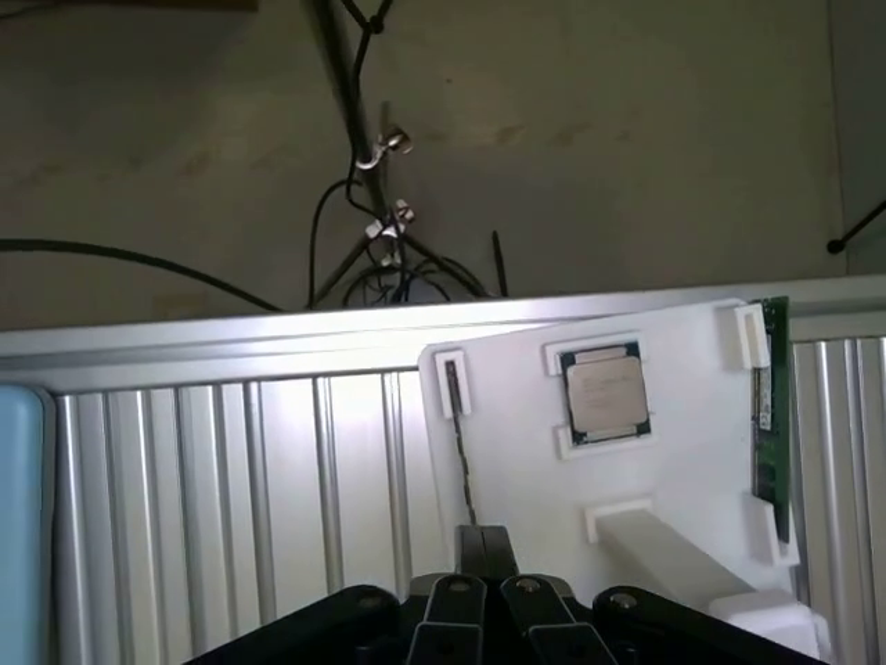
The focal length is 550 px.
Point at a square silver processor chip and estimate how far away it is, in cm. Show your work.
Location: (604, 377)
Opposite edges: (599, 349), (613, 438)
Size in the image = sqrt((613 - 599)**2 + (438 - 349)**2) = 90 px
Real size ~ 5.0 cm
Depth = focal length * real size / size in the image = 550 * 5.0 / 90 = 30.6 cm
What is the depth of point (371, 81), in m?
1.183
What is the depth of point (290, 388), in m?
0.313
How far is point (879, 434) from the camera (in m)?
0.330
